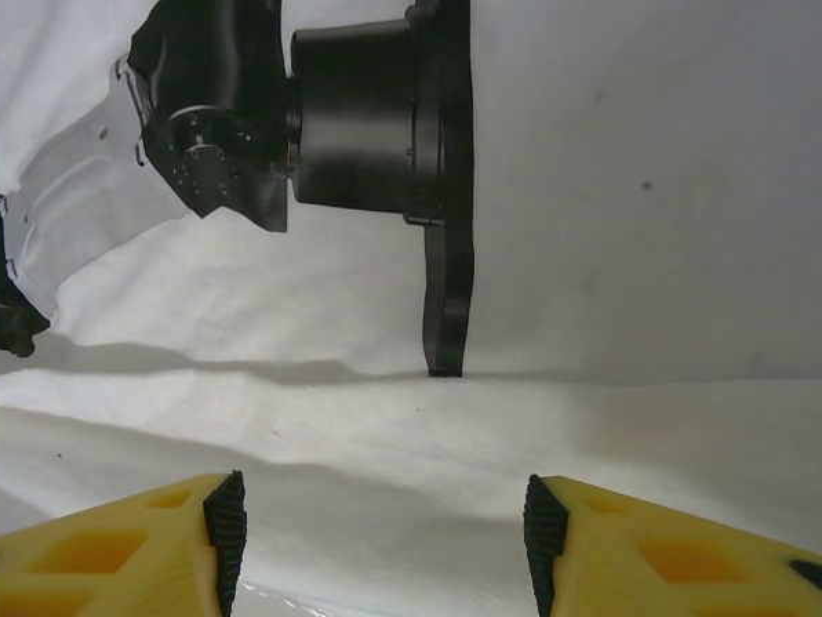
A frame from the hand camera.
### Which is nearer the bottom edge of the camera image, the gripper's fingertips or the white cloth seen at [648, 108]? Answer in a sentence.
The gripper's fingertips are closer to the bottom edge than the white cloth seen at [648, 108].

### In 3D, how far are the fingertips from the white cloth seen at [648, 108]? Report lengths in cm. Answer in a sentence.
The gap is 8.1 cm.

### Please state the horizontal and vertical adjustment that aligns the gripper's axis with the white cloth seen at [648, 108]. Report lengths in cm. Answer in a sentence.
Move the gripper 4.4 cm right and 6.2 cm up.

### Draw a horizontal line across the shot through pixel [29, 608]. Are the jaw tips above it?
Yes.

